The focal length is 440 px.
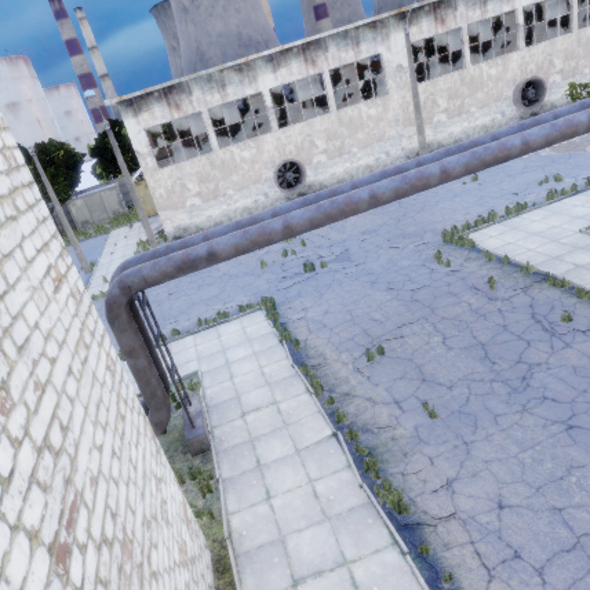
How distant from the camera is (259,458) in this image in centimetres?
1129

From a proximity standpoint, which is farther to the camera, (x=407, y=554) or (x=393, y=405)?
(x=393, y=405)

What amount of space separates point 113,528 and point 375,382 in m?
9.13

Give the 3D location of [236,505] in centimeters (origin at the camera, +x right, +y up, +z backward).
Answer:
(-139, -475, -1020)

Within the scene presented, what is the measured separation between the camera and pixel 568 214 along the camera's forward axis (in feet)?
63.8

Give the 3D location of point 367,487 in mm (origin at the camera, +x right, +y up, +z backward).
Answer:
(1457, -4024, -9781)

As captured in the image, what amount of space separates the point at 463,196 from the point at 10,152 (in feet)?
76.0

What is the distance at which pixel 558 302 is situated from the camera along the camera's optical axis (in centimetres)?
1426

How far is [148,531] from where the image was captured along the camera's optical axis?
5.84m

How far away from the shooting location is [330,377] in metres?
13.5

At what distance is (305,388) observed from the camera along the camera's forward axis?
13.3 m

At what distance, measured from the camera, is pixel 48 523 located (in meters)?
3.47

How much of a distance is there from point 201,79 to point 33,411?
86.4ft

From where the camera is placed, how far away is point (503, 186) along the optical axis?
954 inches

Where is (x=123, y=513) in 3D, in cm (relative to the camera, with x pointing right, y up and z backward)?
(-205, -258, -516)

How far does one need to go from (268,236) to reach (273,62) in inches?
826

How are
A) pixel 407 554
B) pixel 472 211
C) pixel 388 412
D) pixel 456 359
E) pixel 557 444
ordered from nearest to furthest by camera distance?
pixel 407 554
pixel 557 444
pixel 388 412
pixel 456 359
pixel 472 211

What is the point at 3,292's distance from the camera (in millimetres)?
3903

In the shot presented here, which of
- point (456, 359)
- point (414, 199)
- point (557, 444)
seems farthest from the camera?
point (414, 199)

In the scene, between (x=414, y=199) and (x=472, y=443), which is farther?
(x=414, y=199)

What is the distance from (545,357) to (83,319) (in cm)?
1134

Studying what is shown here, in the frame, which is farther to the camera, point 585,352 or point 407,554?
point 585,352

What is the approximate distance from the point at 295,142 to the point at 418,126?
24.9ft
